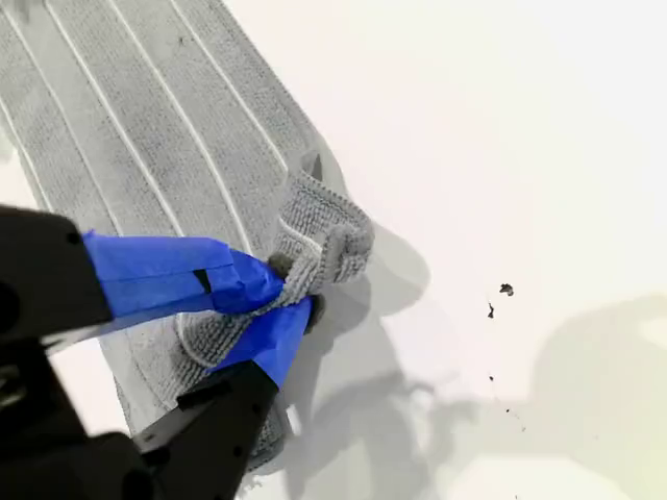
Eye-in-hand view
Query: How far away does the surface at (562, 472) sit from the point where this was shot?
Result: 137 mm
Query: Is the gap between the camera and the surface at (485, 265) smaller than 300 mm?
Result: yes
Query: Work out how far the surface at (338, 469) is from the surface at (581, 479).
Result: 80 mm
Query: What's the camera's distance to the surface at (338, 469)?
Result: 172 mm
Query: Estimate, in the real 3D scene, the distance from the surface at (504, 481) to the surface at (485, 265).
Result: 67 mm
